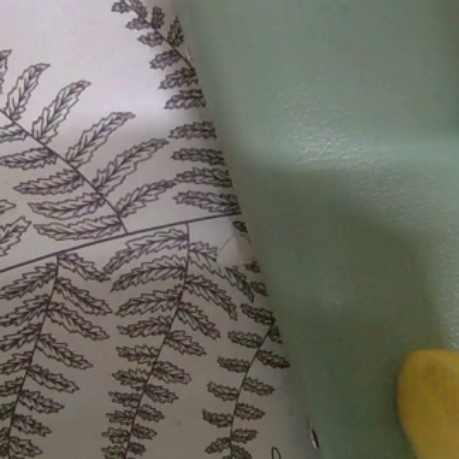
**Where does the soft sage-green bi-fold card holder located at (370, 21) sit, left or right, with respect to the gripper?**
Right

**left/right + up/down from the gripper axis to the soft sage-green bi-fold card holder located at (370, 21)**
0.034 meters right and 0.054 meters up

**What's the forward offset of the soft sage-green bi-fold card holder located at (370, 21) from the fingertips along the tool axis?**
~0.025 meters

